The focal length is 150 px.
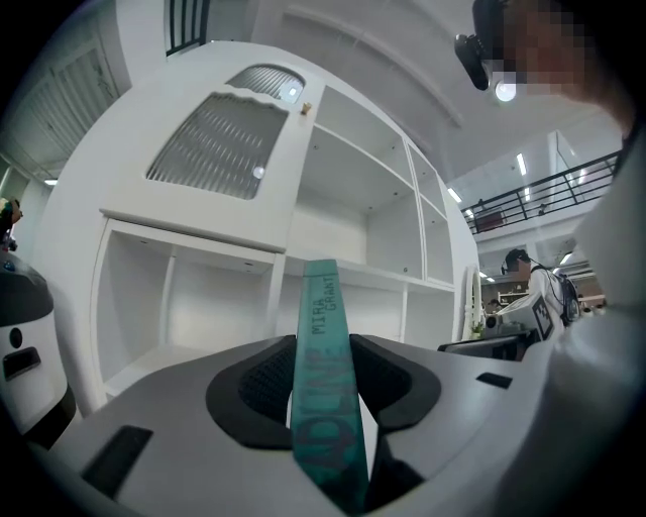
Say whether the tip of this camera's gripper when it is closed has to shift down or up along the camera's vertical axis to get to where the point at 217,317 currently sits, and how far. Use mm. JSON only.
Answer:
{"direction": "down", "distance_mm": 112}

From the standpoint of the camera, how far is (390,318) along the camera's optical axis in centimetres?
66.8

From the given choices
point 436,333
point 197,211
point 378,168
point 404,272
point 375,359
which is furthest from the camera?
point 436,333

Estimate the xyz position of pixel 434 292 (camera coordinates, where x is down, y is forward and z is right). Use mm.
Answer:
(141, 551, 472)

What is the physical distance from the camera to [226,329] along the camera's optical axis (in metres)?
0.368

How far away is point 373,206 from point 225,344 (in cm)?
71.0

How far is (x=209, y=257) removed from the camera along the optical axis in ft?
0.729

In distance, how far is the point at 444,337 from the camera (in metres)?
0.504

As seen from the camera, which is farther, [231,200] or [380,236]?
[380,236]

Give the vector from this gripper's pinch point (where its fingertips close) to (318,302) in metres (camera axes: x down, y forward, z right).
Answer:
(-0.020, 0.005, -0.011)

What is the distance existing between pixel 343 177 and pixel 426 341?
776 mm

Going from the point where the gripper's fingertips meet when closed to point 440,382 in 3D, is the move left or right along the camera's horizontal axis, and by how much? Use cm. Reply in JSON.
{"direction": "right", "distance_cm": 3.3}

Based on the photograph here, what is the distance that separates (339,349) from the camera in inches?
3.62

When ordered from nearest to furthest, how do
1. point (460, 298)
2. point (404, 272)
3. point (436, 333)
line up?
point (404, 272) → point (436, 333) → point (460, 298)

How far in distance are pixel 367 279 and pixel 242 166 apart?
356 mm

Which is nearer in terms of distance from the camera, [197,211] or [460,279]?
[197,211]

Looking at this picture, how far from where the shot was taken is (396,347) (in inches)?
2.80

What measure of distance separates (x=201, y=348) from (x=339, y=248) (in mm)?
552

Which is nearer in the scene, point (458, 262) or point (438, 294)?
point (438, 294)

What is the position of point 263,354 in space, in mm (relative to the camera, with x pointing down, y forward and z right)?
(49, 68, -30)

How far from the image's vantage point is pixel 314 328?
0.335 feet

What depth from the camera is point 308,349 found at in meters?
0.093

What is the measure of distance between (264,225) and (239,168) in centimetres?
10.4

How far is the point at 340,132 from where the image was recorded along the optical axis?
1.811 feet

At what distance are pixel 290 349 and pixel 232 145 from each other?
29.5 centimetres

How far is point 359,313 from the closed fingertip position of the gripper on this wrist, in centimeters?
53.1

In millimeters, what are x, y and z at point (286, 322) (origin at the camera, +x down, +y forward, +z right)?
(204, 459, -117)
